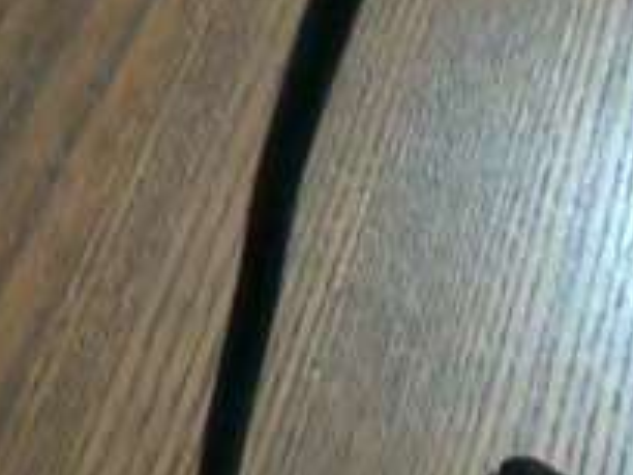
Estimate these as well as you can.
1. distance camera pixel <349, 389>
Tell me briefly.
It's 14.5 cm away.
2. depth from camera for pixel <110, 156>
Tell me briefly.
Estimated at 15.0 cm.
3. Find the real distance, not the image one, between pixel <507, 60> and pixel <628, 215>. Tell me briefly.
That's roughly 3.0 cm.
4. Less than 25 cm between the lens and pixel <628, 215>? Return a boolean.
True
